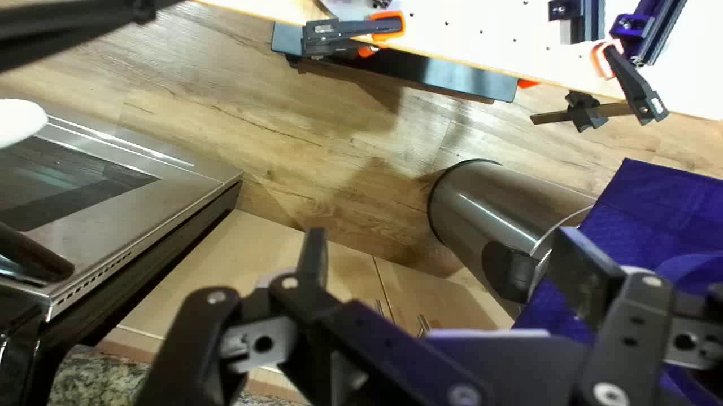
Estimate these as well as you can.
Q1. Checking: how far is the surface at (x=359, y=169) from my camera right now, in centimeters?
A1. Close to 128 cm.

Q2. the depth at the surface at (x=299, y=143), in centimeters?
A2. Close to 125 cm.

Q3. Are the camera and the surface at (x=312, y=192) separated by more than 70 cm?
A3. Yes

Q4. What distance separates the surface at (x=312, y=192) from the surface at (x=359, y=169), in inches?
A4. About 6 in apart.

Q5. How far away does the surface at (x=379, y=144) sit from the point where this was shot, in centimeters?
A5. Maybe 127 cm.

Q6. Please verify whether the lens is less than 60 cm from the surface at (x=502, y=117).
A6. No

